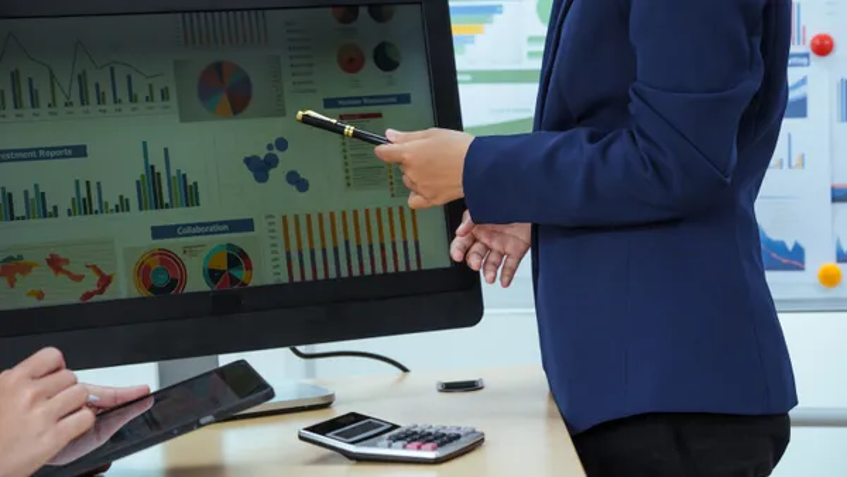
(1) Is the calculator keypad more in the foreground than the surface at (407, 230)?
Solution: yep
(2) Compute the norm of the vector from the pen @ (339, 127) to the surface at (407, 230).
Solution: 0.15 m
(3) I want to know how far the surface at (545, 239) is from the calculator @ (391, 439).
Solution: 0.23 m
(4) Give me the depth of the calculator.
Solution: 1.30 m
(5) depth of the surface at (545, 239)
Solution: 1.36 m
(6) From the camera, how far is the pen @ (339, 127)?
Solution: 1.44 m
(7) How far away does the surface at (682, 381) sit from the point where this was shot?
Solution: 1.27 m
